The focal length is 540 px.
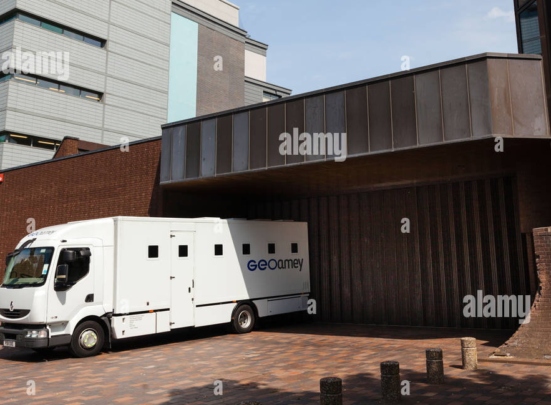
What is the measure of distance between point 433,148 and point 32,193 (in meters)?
19.1

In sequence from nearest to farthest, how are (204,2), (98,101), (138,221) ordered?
(138,221)
(98,101)
(204,2)

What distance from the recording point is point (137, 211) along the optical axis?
1951 centimetres

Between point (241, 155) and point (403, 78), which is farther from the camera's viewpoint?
point (241, 155)

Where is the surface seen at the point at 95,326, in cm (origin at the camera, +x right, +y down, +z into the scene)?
(-433, 298, 1353)

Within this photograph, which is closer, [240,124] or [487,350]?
[487,350]

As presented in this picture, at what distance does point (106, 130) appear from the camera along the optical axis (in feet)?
119

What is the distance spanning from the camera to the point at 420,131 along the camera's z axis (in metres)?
12.4

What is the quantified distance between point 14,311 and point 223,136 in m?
7.08

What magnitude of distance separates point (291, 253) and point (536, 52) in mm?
9762

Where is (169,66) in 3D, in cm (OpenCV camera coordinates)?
(-810, -1045, 4148)

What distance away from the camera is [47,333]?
12.6 meters

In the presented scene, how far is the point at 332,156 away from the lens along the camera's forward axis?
1373 centimetres

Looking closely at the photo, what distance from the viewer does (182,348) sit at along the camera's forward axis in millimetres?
14349

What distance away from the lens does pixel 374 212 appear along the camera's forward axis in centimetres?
1832

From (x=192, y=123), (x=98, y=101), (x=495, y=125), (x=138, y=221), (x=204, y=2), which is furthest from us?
(x=204, y=2)

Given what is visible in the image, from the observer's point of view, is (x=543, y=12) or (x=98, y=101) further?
(x=98, y=101)

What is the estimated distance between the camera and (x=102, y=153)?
2130 centimetres

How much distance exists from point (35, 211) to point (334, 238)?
44.5 ft

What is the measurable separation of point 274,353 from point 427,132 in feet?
20.7

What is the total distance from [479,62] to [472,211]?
5585 millimetres

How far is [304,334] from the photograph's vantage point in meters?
16.2

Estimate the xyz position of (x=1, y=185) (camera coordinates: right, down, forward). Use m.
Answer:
(-13.33, -0.89, 27.31)
